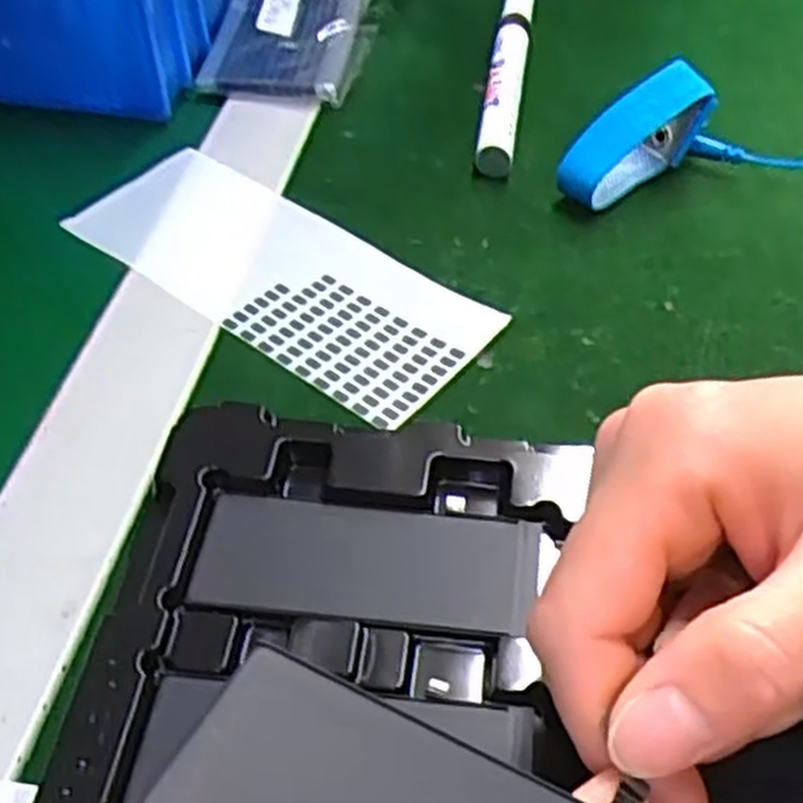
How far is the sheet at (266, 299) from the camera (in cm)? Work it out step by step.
Edges: (106, 194), (454, 376)
Real span ≈ 14.1 cm
Apparent span = sqrt((454 - 106)^2 + (376 - 194)^2) = 393 px
Focal length ≈ 910 px
Depth = focal length * real span / apparent span = 910 * 14.1 / 393 = 32.6 cm
